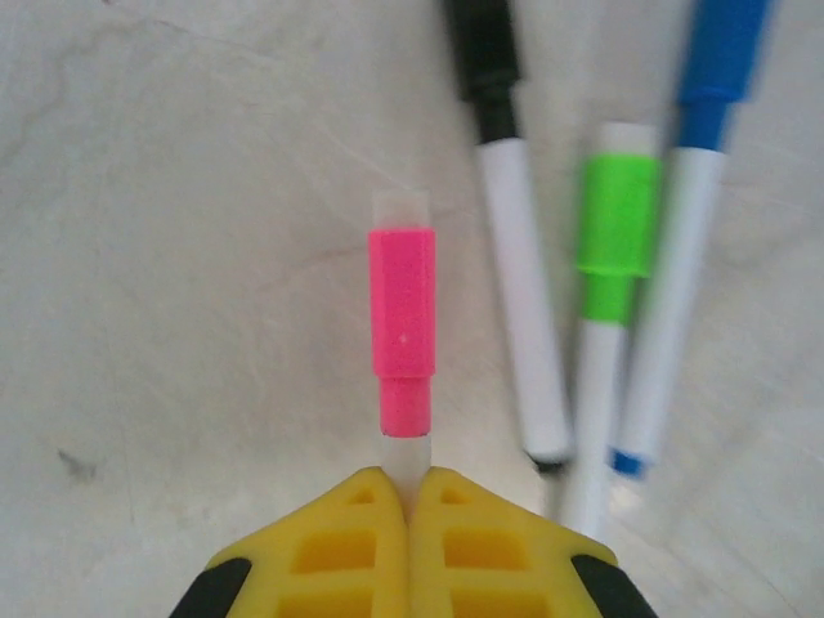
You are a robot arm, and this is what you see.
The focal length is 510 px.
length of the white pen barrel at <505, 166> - 7 centimetres
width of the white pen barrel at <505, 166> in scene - 1 centimetre
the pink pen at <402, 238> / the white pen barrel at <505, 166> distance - 3 centimetres
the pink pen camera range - 8 centimetres
